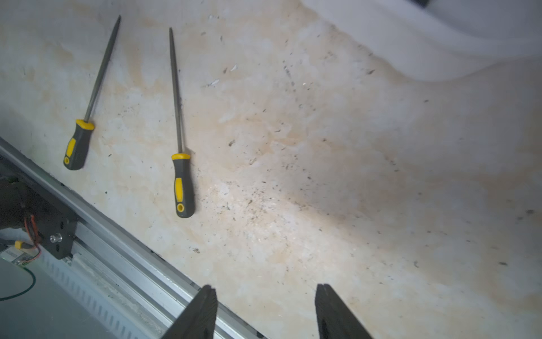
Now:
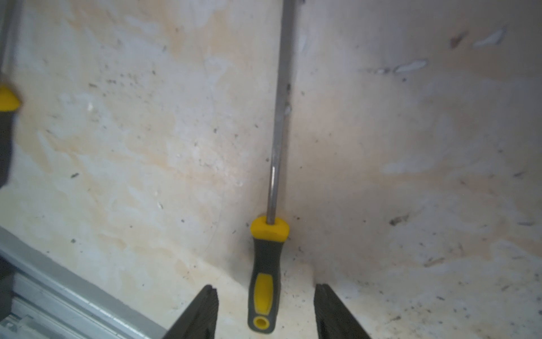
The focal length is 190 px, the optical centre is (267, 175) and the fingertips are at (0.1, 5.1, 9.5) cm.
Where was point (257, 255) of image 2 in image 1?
[175, 169]
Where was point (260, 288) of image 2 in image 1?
[177, 185]
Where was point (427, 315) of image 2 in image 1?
[263, 195]
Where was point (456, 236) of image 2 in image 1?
[255, 144]
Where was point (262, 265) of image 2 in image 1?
[177, 174]
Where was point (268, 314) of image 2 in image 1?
[182, 201]
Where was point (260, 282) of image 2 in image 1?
[177, 182]
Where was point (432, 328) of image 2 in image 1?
[268, 203]
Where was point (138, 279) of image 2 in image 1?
[133, 210]
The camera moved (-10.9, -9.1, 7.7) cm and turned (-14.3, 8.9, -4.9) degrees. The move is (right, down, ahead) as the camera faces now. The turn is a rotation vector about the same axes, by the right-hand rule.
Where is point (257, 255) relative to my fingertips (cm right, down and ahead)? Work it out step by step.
In image 1: (175, 169)
Lens distortion: small
With the camera's turn undone = (175, 169) rotated by (14.3, -8.9, 4.9) degrees = (133, 106)
Shift in y = 106 - 255 = -149 px
Pixels from centre = 106 - 175 = -69 px
Depth = (focal length × move down - pixels from centre × move ahead) / shift = (190 × (-9.1) - (-69) × 7.7) / (-149) = (-1729 - (-531.3)) / (-149) = -1197.7 / (-149) = 8.0 cm
Right of the camera ≈ -0.4 cm
Down from the camera ≈ 3.1 cm
From the fingertips = (right, down, depth) - fingertips = (-0.4, 3.1, 8.0) - (0.1, 5.1, 9.5) = (-0.5, -2.0, -1.5) cm
Between the fingers? no
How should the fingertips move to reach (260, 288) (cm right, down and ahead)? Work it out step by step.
In image 1: (177, 185)
Lens distortion: small
With the camera's turn undone = (177, 185) rotated by (14.3, -8.9, 4.9) degrees = (136, 126)
Shift in y = 126 - 288 = -162 px
Pixels from centre = 126 - 175 = -49 px
Depth = (focal length × move down - pixels from centre × move ahead) / shift = (190 × (-9.1) - (-49) × 7.7) / (-162) = (-1729 - (-377.3)) / (-162) = -1351.7 / (-162) = 8.3 cm
Right of the camera ≈ -0.3 cm
Down from the camera ≈ 4.6 cm
From the fingertips = (right, down, depth) - fingertips = (-0.3, 4.6, 8.3) - (0.1, 5.1, 9.5) = (-0.4, -0.5, -1.2) cm
Between the fingers? yes
